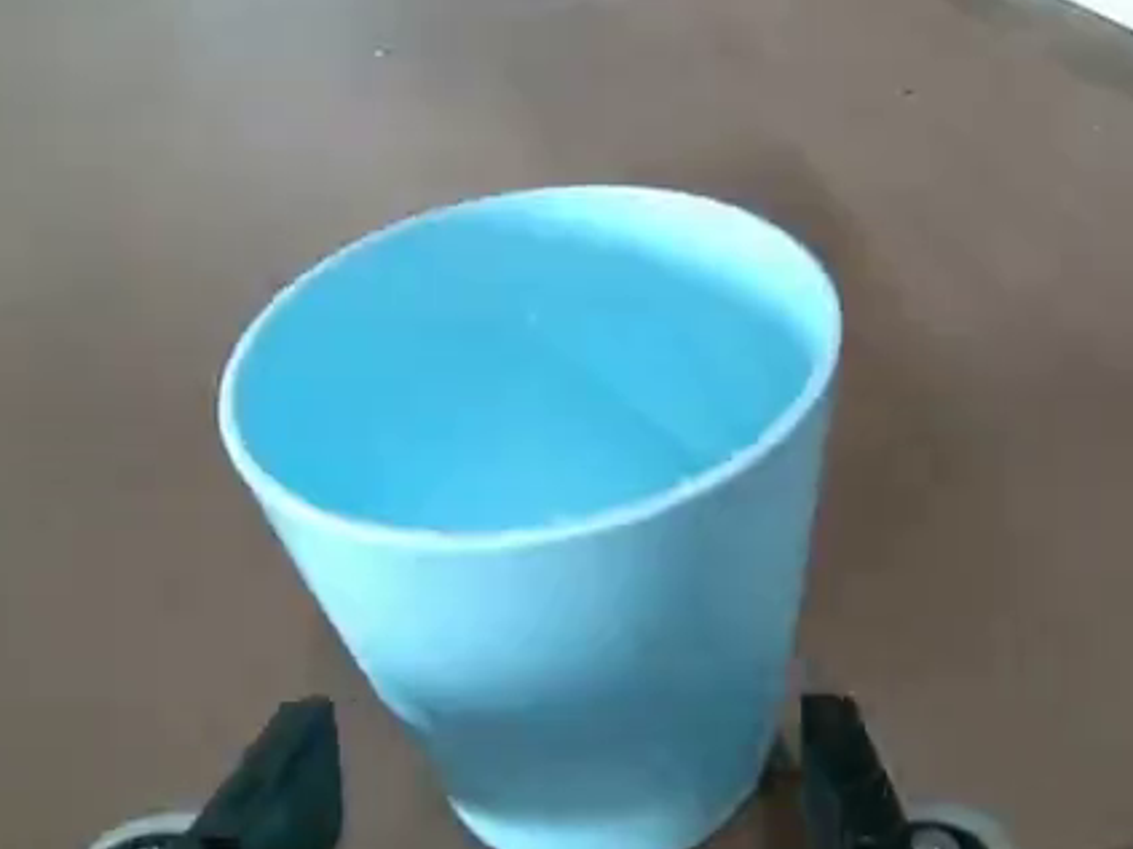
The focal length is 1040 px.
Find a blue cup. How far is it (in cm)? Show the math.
Location: (526, 424)
Opposite edges: (463, 816), (556, 191)
Apparent span = √((556 - 463)² + (816 - 191)²) = 632 px
Physical span ≈ 9.5 cm
Distance = focal length · physical span / apparent span = 1040 · 9.5 / 632 = 15.6 cm
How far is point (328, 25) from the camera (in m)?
0.540
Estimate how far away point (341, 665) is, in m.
0.196
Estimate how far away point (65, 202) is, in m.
0.389
